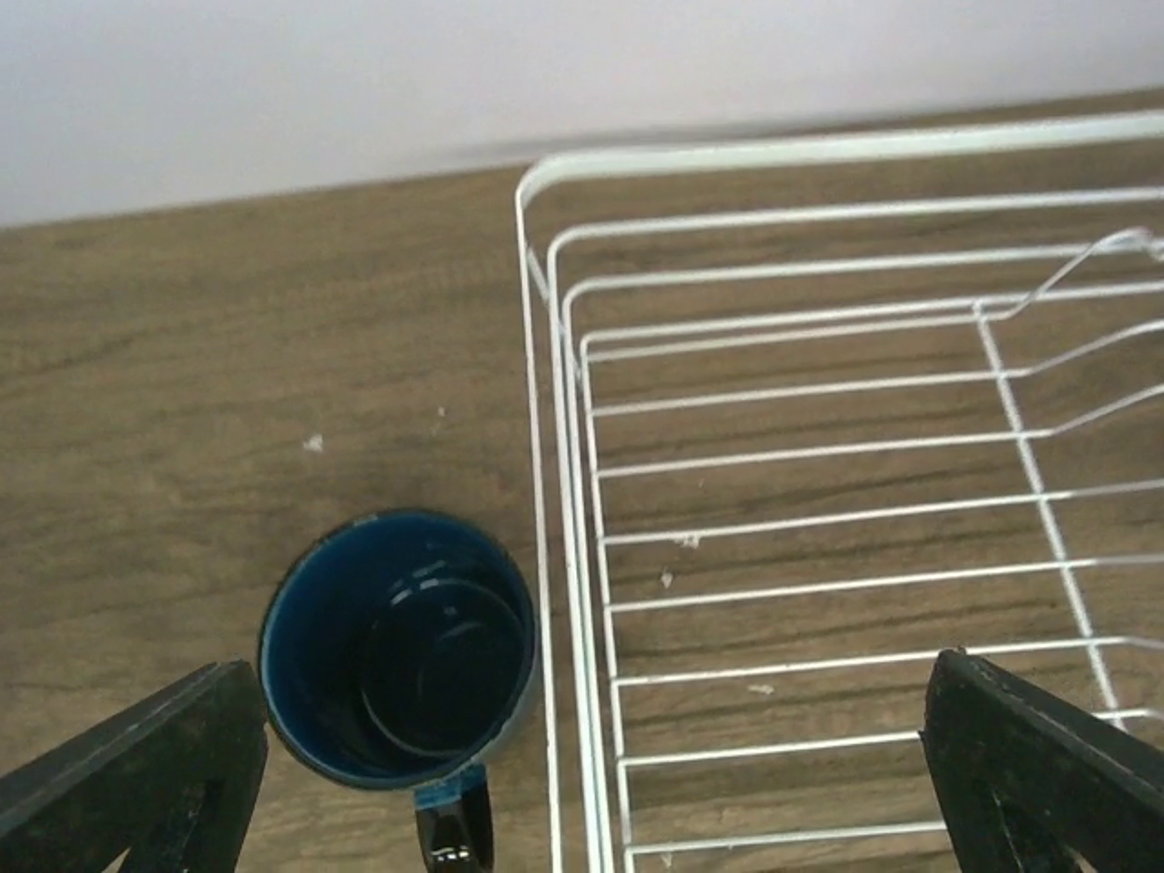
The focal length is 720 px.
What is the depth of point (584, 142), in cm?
41.3
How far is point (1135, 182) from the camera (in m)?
0.400
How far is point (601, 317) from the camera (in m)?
0.373
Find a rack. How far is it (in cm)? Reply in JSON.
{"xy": [842, 371], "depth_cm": 35.7}
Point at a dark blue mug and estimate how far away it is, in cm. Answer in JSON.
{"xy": [397, 641], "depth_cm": 30.4}
